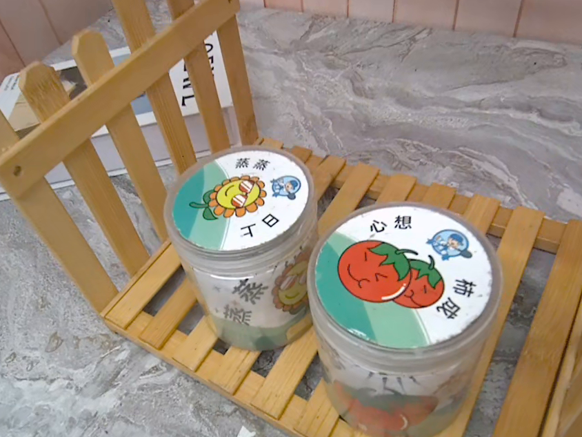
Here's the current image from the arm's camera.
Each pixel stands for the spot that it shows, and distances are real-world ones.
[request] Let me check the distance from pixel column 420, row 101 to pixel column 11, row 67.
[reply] About 60.5 centimetres.
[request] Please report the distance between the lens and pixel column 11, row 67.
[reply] It's about 71.7 centimetres away.
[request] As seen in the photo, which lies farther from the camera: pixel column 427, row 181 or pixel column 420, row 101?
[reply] My answer is pixel column 420, row 101.
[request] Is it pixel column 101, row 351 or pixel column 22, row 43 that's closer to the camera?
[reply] That would be pixel column 101, row 351.
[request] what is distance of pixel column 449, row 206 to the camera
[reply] 35.4 centimetres from the camera.
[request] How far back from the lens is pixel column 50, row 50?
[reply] The depth is 76.3 centimetres.
